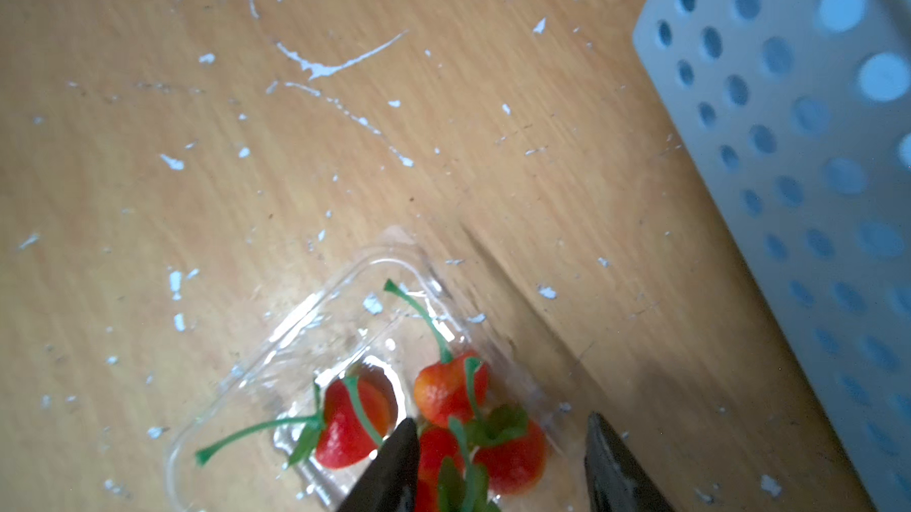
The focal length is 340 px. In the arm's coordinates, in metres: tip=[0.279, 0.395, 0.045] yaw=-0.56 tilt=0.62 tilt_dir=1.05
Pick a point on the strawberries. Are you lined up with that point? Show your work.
Strawberries: pixel (443, 391)
Going straight down, the gripper lands at: (492, 400)
Offset right in the picture ≈ -0.017 m
Offset up in the picture ≈ 0.005 m
Picture right, in the arm's axes = (cos(yaw), sin(yaw)) = (cos(-0.56), sin(-0.56)) = (0.847, -0.531)
Picture up, in the arm's axes = (-sin(yaw), cos(yaw)) = (0.531, 0.847)
Move = offset right × picture right + offset up × picture up = -0.017 × (0.847, -0.531) + 0.005 × (0.531, 0.847) = (-0.012, 0.013) m
Goal = tip + move = (0.279, 0.395) + (-0.012, 0.013) = (0.267, 0.408) m
Length of the move = √((-0.012)² + 0.013²) = 0.018 m
Lined up (within 0.02 m)? 0.018 < 0.02, so yes
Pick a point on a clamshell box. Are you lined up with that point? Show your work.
Clamshell box: pixel (295, 361)
Going straight down, the gripper lands at: (492, 400)
Offset right in the picture ≈ -0.079 m
Offset up in the picture ≈ 0.012 m
Picture right, in the arm's axes = (cos(yaw), sin(yaw)) = (cos(-0.56), sin(-0.56)) = (0.847, -0.531)
Picture up, in the arm's axes = (-sin(yaw), cos(yaw)) = (0.531, 0.847)
Move = offset right × picture right + offset up × picture up = -0.079 × (0.847, -0.531) + 0.012 × (0.531, 0.847) = (-0.061, 0.052) m
Goal = tip + move = (0.279, 0.395) + (-0.061, 0.052) = (0.218, 0.447) m
Length of the move = √((-0.061)² + 0.052²) = 0.080 m
Lined up (within 0.02 m)? 0.080 ≥ 0.02, so no
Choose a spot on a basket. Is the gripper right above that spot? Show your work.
Basket: pixel (816, 150)
Going straight down, the gripper lands at: (492, 400)
Offset right in the picture ≈ 0.077 m
Offset up in the picture ≈ 0.068 m
Picture right, in the arm's axes = (cos(yaw), sin(yaw)) = (cos(-0.56), sin(-0.56)) = (0.847, -0.531)
Picture up, in the arm's axes = (-sin(yaw), cos(yaw)) = (0.531, 0.847)
Move = offset right × picture right + offset up × picture up = 0.077 × (0.847, -0.531) + 0.068 × (0.531, 0.847) = (0.101, 0.017) m
Goal = tip + move = (0.279, 0.395) + (0.101, 0.017) = (0.380, 0.412) m
Length of the move = √(0.101² + 0.017²) = 0.102 m
Lined up (within 0.02 m)? 0.102 ≥ 0.02, so no
